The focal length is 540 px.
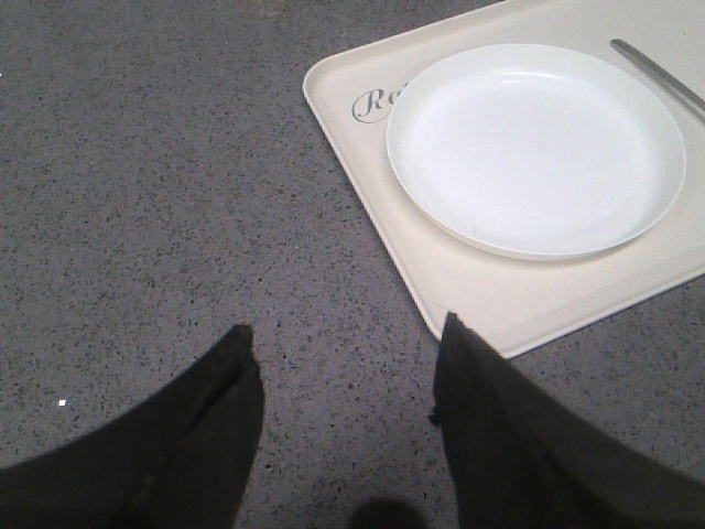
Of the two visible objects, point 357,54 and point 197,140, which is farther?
point 357,54

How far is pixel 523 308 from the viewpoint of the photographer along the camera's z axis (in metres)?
0.300

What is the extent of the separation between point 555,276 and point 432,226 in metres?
0.077

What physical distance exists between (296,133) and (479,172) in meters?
0.133

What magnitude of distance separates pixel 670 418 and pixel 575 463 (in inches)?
9.37

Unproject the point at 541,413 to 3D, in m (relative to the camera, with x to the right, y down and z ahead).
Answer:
(0.028, 0.026, 0.082)

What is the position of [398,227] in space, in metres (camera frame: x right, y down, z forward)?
(0.028, -0.008, 0.337)

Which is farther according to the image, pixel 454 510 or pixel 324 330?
pixel 324 330

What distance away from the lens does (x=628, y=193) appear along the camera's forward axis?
336mm

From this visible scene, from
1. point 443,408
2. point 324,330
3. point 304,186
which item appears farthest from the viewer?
point 304,186

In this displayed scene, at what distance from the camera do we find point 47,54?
0.465 metres

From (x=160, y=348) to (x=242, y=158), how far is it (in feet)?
0.476

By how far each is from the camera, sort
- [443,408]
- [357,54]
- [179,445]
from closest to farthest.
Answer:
[179,445] < [443,408] < [357,54]

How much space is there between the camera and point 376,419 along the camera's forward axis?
272 millimetres

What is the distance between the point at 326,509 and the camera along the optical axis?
251mm

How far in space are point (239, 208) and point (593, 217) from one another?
0.726 ft

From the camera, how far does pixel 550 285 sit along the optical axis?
30.7 cm

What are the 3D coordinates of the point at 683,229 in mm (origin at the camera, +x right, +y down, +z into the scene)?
(195, -6, 322)

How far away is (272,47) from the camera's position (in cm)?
44.9

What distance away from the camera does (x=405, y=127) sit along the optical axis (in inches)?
14.65

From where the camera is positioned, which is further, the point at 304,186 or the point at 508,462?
the point at 304,186

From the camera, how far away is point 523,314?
298 mm

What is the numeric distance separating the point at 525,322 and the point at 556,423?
0.226m
